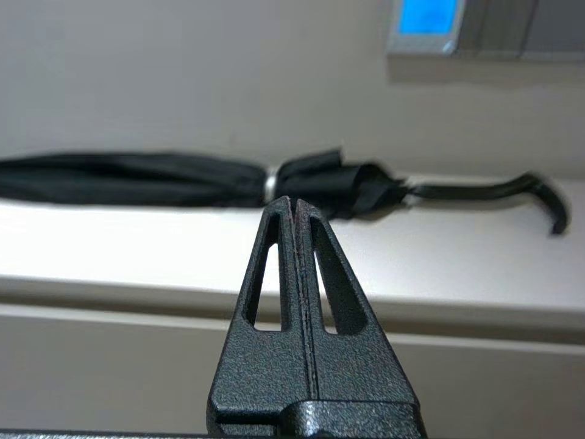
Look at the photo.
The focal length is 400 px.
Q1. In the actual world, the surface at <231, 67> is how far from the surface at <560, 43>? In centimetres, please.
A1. 43.2 centimetres

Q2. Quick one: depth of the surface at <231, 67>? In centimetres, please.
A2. 57.0 centimetres

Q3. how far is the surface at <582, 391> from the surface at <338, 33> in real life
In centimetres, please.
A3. 50.8 centimetres

